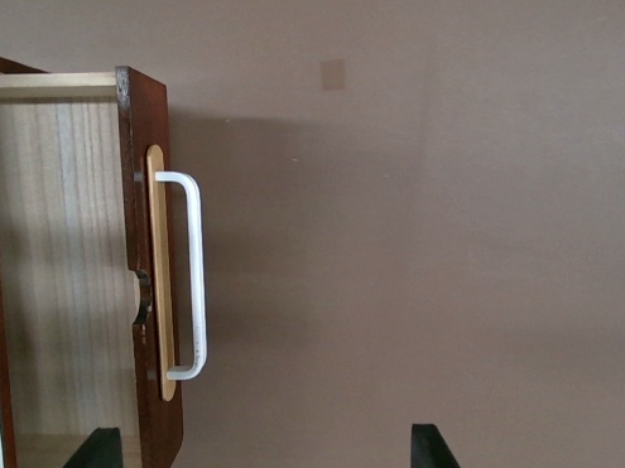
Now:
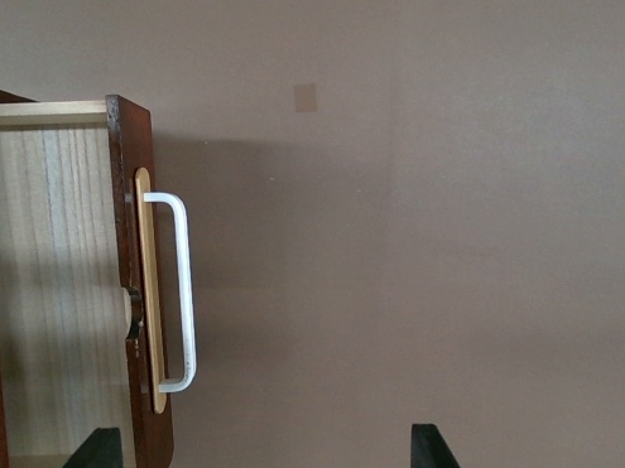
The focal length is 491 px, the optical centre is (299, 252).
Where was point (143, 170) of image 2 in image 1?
[156, 148]
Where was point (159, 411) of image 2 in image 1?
[167, 399]
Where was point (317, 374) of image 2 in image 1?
[335, 365]
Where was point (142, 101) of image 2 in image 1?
[159, 75]
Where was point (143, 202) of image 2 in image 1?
[155, 181]
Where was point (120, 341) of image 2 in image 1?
[129, 324]
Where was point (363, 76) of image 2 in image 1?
[395, 52]
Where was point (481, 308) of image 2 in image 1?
[513, 305]
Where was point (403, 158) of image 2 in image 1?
[435, 141]
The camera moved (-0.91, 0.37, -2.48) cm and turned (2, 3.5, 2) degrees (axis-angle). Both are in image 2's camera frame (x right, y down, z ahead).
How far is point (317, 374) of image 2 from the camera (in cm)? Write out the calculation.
Match in image 1: (335, 365)
Lens distortion: small
Without the rotation = (335, 365) rotated by (-2, -3.5, -2) degrees = (309, 382)
Disparity in x = 309 - 317 = -8 px, too small to triangulate
Depth: about 57.3 cm
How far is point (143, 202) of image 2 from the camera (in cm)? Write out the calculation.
Match in image 1: (155, 181)
Lens distortion: small
Without the rotation = (155, 181) rotated by (-2, -3.5, -2) degrees = (120, 203)
Disparity in x = 120 - 143 = -23 px
Pixels from centre = 120 - 299 = -179 px
Depth = (focal length * move right - pixels from centre * move ahead) / disparity = (491 * (-0.91) - (-179) * (-2.48)) / (-23) = (-446.81 - 443.92) / (-23) = -890.73 / (-23) = 38.7 cm
